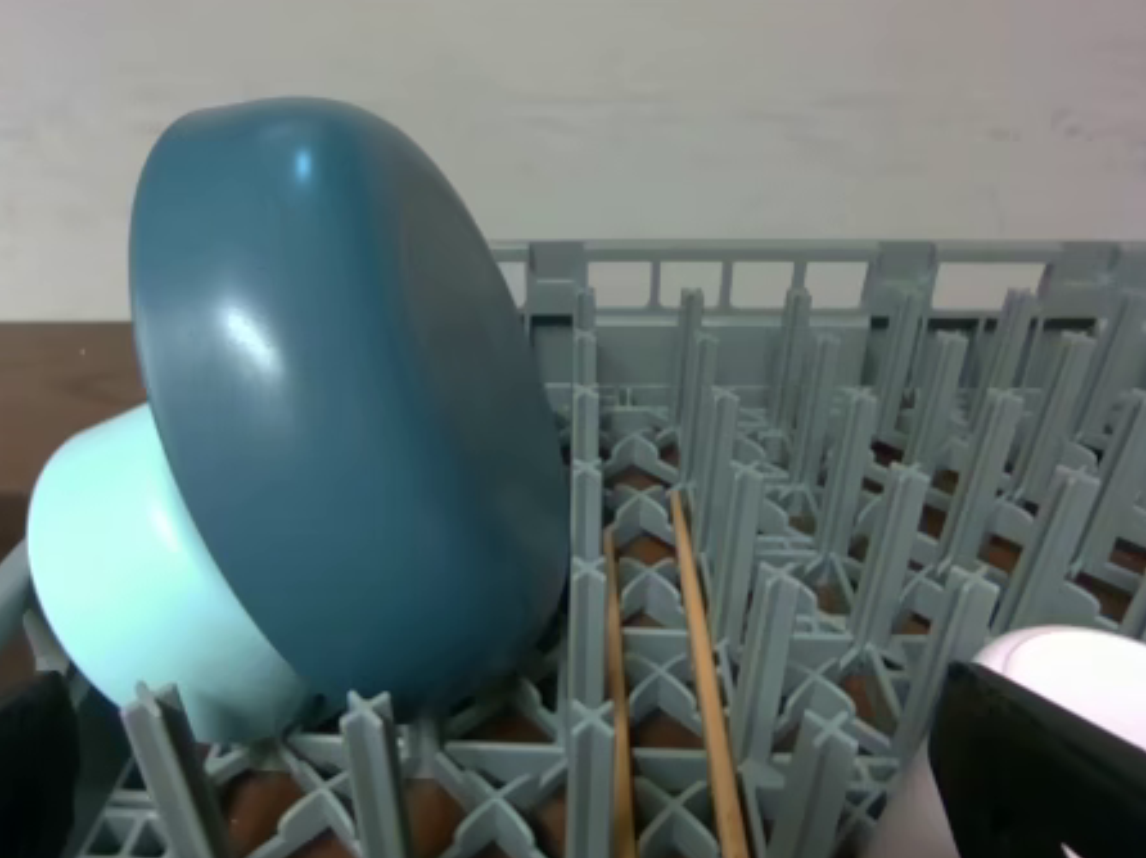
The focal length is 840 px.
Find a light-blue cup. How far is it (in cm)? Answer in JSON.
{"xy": [142, 607], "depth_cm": 22.4}
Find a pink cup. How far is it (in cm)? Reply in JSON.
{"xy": [1119, 682], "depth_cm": 17.6}
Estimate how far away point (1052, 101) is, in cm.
53.5
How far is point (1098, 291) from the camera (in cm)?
45.0
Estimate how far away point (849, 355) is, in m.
0.466
